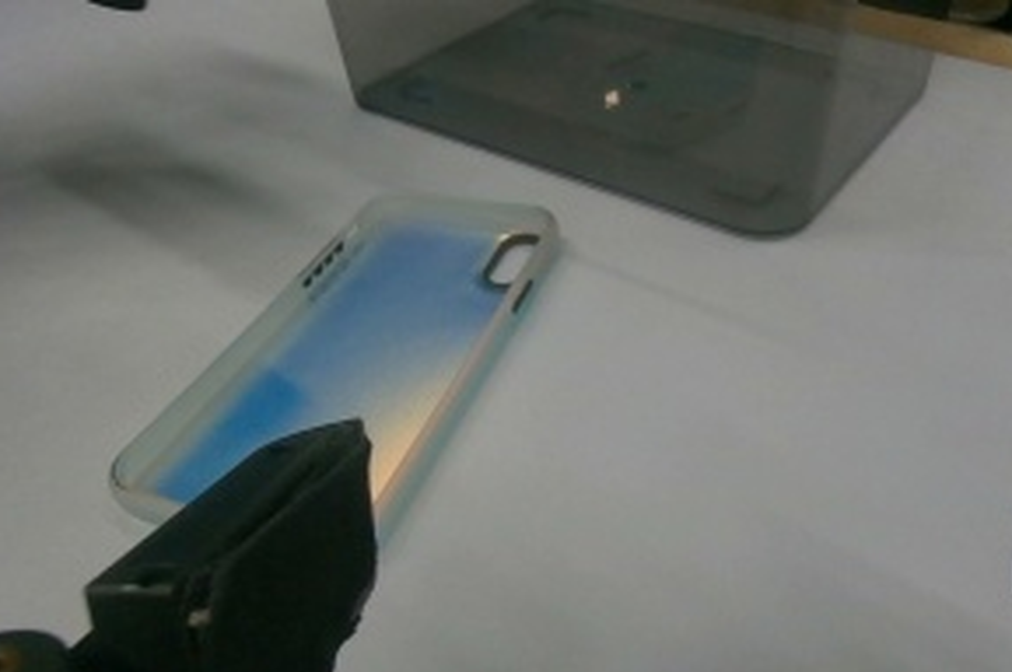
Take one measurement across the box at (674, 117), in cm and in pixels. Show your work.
Real size ≈ 21.4 cm
Opposite edges: (393, 117), (898, 117)
Apparent size = 898 - 393 = 505 px
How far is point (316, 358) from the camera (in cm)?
23.3
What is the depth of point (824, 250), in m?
0.266
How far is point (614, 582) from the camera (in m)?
0.178
